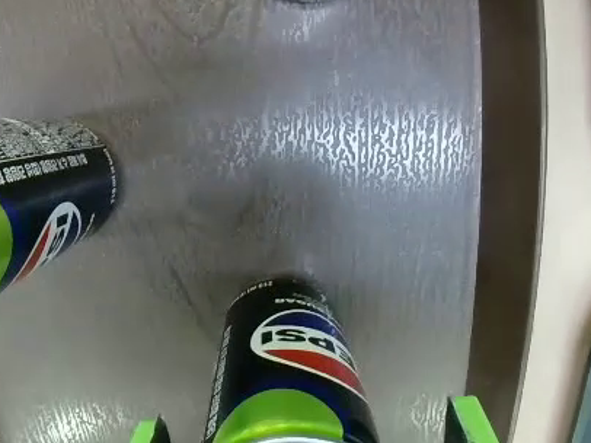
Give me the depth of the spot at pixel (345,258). The spot at pixel (345,258) has a depth from the camera of 22.5 centimeters.
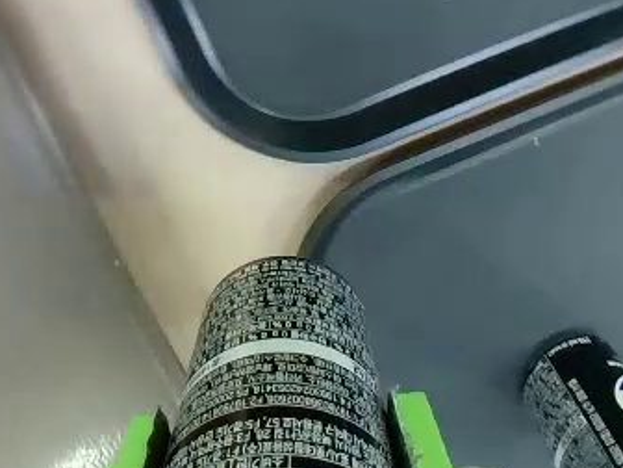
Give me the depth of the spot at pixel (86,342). The spot at pixel (86,342) has a depth from the camera of 29.1 centimeters.
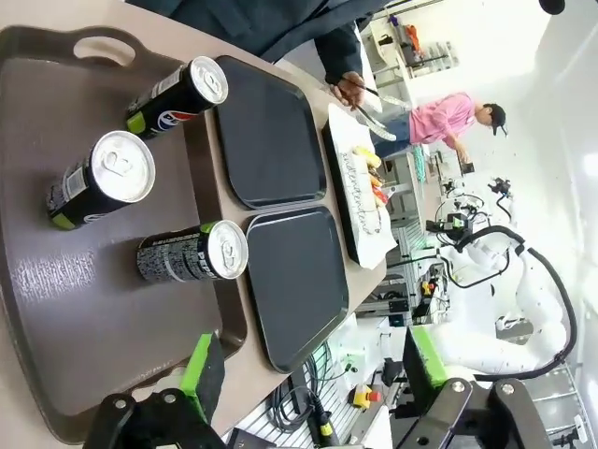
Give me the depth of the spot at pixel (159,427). The spot at pixel (159,427) has a depth from the camera of 8.4 centimeters.
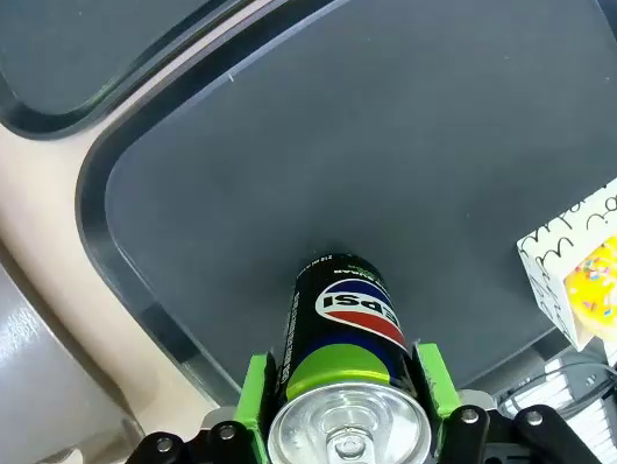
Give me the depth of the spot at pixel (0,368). The spot at pixel (0,368) has a depth from the camera of 26.1 centimeters.
